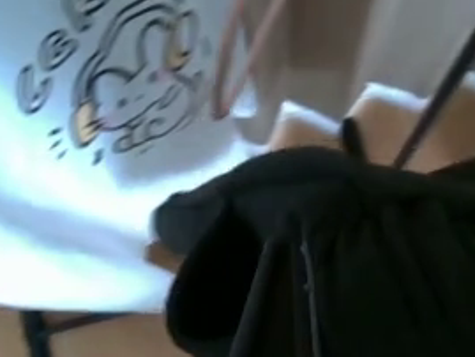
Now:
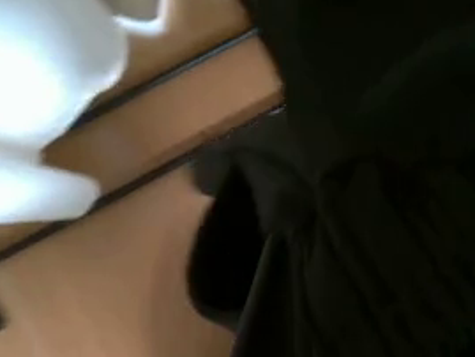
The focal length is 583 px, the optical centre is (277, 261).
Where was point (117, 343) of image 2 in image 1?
out of view
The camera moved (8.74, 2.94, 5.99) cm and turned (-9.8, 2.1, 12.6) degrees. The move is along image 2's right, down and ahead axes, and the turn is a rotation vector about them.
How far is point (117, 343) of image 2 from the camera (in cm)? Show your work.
Same point in image 1: out of view, so can't triangulate
Estimated depth ≈ 112.8 cm
